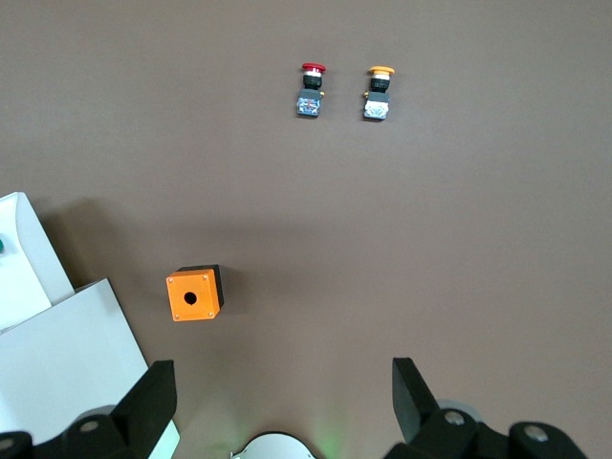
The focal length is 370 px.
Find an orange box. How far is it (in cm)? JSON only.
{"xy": [194, 287], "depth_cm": 60.7}
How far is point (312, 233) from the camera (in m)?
0.646
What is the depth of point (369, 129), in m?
0.609
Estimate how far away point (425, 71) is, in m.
0.588
